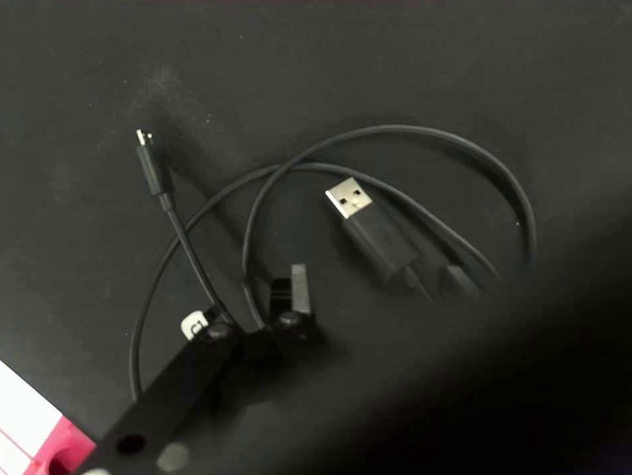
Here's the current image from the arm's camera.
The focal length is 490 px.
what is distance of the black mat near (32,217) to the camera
0.212 m

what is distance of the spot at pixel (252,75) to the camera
0.176 m

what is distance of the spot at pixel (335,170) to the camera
0.182 m

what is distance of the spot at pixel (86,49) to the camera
0.182 m

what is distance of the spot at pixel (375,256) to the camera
0.178 m

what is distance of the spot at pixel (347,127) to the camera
0.177 m

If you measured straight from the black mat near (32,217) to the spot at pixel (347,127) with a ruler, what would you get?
0.146 m

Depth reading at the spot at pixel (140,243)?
0.208 m

